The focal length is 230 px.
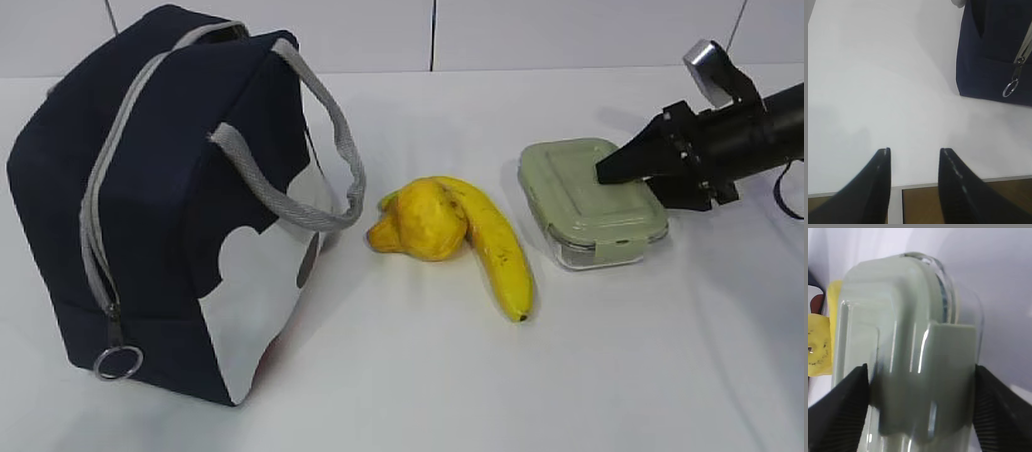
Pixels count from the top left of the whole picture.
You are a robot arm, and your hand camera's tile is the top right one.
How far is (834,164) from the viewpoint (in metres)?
0.352

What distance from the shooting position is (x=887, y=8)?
0.584 meters

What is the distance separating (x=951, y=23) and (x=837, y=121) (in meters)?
0.342

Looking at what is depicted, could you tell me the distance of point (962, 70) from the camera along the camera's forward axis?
39.5 centimetres

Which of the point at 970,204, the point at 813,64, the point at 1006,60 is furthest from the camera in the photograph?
the point at 813,64

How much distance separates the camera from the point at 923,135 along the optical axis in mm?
377

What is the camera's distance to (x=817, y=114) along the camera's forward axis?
0.405 metres

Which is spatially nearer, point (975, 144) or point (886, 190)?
point (886, 190)

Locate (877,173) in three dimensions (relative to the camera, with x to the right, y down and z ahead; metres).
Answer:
(-0.016, 0.024, 0.089)

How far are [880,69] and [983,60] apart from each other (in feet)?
0.698

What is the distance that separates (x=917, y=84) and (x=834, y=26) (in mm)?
279

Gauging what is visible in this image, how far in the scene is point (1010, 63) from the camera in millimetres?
336

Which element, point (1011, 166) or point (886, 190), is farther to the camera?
point (1011, 166)

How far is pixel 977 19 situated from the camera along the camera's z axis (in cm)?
32.5

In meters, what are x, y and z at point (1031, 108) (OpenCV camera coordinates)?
(0.187, -0.006, 0.397)

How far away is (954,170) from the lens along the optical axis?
0.094 m

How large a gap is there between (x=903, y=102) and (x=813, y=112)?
0.164 m
